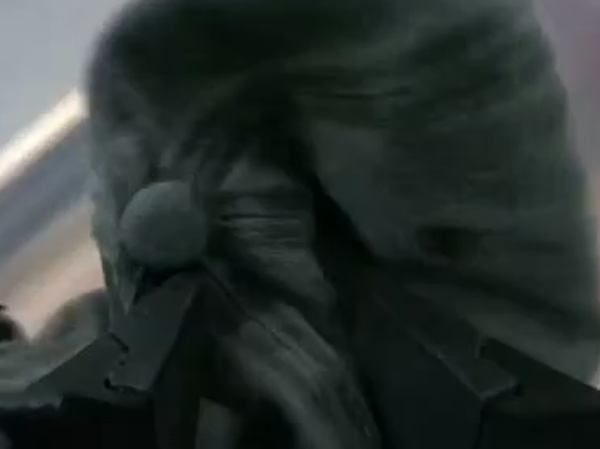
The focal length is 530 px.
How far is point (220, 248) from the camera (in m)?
0.099
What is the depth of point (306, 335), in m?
0.093
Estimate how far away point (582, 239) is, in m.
0.104
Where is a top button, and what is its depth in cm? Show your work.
Position in the image: (160, 222)
Edge pixels: (119, 224), (207, 224)
Size in the image = 207 - 119 = 88 px
Physical size ≈ 1.6 cm
Distance = focal length * physical size / size in the image = 530 * 1.6 / 88 = 9.6 cm
